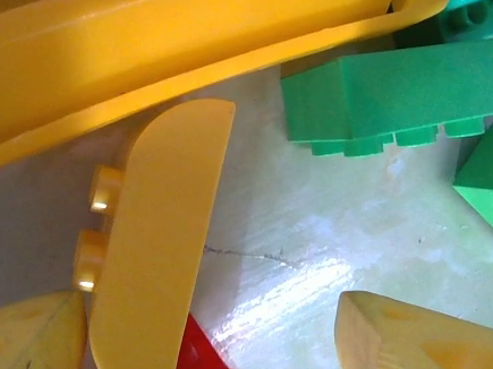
The lateral and vertical move bringing the gripper in line with the orange-yellow plastic bin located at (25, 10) is 1 inch to the left and 2 inches up.
In this image, the yellow-orange plastic lego brick located at (158, 202) sits on the gripper's left.
Measured from the camera, the yellow-orange plastic lego brick located at (158, 202) is 3 inches away.
